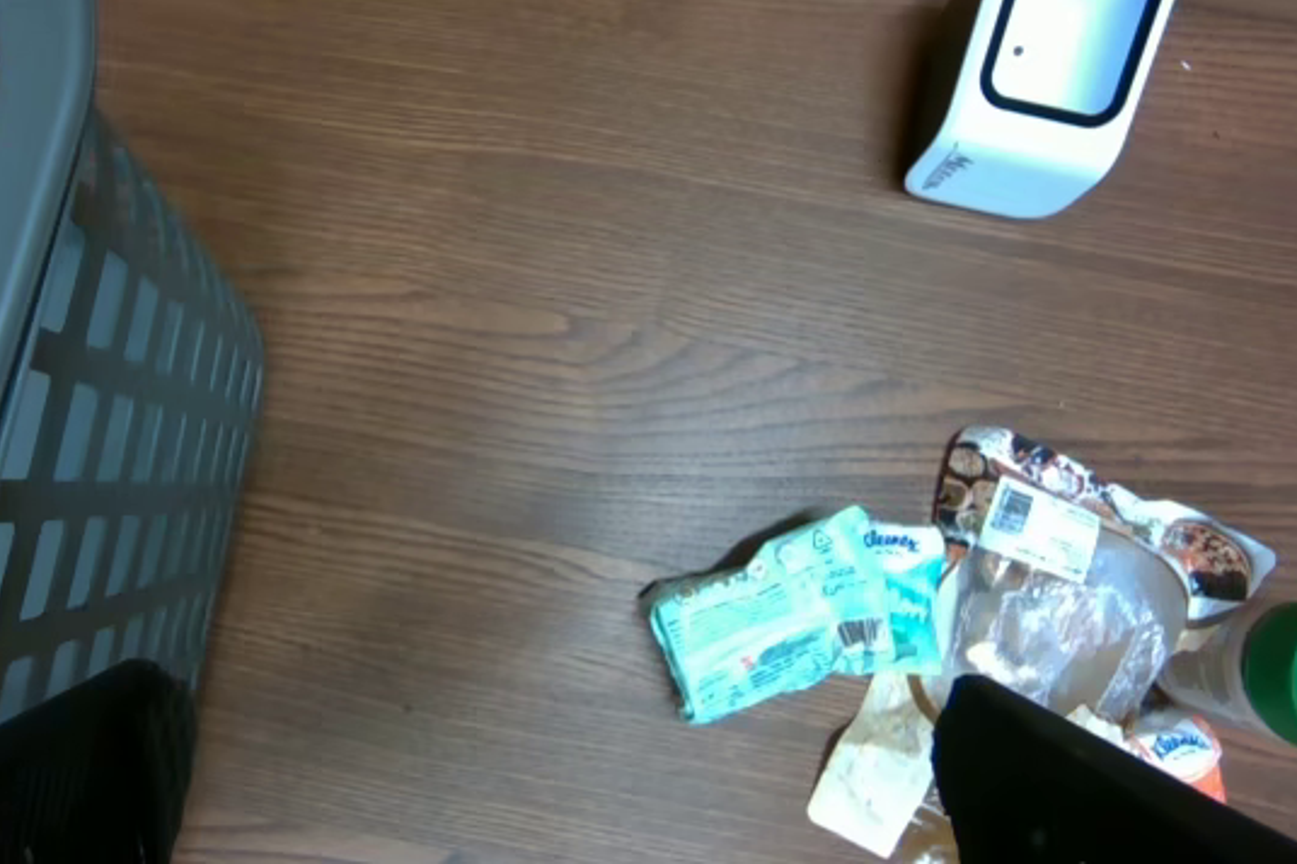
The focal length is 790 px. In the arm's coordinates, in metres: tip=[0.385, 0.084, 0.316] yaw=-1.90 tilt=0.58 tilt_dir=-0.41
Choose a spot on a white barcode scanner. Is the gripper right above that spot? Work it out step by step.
White barcode scanner: pixel (1046, 54)
Going straight down, the gripper lands at: (523, 567)
Gap right in the image ≈ 0.249 m
Gap up in the image ≈ 0.249 m
Image right, in the arm's axes = (cos(yaw), sin(yaw)) = (cos(-1.90), sin(-1.90)) = (-0.323, -0.946)
Image up, in the arm's axes = (-sin(yaw), cos(yaw)) = (0.946, -0.323)
Move = gap right × image right + gap up × image up = 0.249 × (-0.323, -0.946) + 0.249 × (0.946, -0.323) = (0.155, -0.316) m
New position = tip + move = (0.385, 0.084) + (0.155, -0.316) = (0.540, -0.232) m
Distance to move = √(0.155² + (-0.316)²) = 0.352 m
Lined up (within 0.02 m)? 0.352 ≥ 0.02, so no
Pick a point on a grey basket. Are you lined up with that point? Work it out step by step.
Grey basket: pixel (13, 485)
Going straight down, the gripper lands at: (523, 567)
Gap right in the image ≈ -0.119 m
Gap up in the image ≈ 0.031 m
Image right, in the arm's axes = (cos(yaw), sin(yaw)) = (cos(-1.90), sin(-1.90)) = (-0.323, -0.946)
Image up, in the arm's axes = (-sin(yaw), cos(yaw)) = (0.946, -0.323)
Move = gap right × image right + gap up × image up = -0.119 × (-0.323, -0.946) + 0.031 × (0.946, -0.323) = (0.068, 0.103) m
New position = tip + move = (0.385, 0.084) + (0.068, 0.103) = (0.453, 0.187) m
Distance to move = √(0.068² + 0.103²) = 0.123 m
Lined up (within 0.02 m)? 0.123 ≥ 0.02, so no
